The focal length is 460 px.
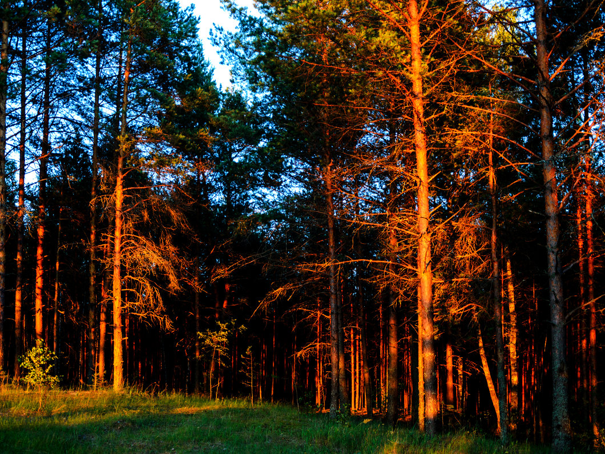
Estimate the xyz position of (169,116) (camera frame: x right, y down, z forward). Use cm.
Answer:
(-472, -392, 1649)

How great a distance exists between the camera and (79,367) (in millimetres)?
25735

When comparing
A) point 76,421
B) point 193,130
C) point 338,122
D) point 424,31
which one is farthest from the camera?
point 193,130

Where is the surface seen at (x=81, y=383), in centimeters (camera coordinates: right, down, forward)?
(-766, 543, 1609)

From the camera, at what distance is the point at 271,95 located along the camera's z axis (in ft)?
50.6

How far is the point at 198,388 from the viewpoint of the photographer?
65.9ft

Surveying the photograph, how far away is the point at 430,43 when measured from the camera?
11.8 m

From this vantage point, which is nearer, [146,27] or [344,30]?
[344,30]

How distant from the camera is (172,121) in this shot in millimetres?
17909

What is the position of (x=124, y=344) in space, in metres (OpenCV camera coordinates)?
(-10.77, 7.08, 28.07)

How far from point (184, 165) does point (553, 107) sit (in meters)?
10.8

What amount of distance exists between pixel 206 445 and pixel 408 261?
7204mm

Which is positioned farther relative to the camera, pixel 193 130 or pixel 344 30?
pixel 193 130

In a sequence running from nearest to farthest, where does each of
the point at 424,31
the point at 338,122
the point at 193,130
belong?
the point at 424,31 → the point at 338,122 → the point at 193,130

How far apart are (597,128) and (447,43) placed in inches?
160

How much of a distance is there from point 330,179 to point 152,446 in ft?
25.6

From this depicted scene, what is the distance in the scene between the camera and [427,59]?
36.5 ft

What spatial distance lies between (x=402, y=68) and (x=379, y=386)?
2277cm

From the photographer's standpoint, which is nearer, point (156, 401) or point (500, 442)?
point (500, 442)

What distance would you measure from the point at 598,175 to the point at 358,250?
784 cm

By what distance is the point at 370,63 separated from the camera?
11090 mm

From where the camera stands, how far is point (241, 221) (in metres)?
15.1

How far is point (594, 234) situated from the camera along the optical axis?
49.5 ft
